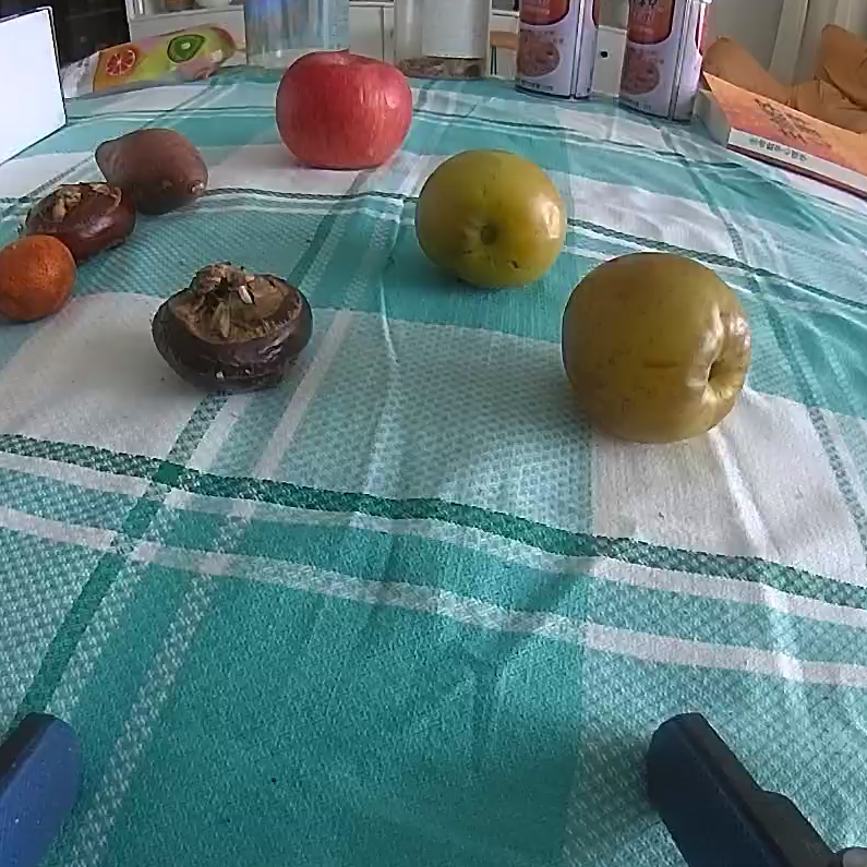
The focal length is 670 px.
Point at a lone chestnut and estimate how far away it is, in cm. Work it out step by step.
Pixel: (231, 323)
Endpoints: (158, 309), (304, 349)
Apparent span = sqrt((304 - 158)^2 + (349 - 309)^2) = 151 px
True span ≈ 3.9 cm
Distance = focal length * true span / apparent span = 670 * 3.9 / 151 = 17.3 cm
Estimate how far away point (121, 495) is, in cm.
14.8
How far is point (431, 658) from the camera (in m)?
0.12
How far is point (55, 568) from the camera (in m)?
0.13
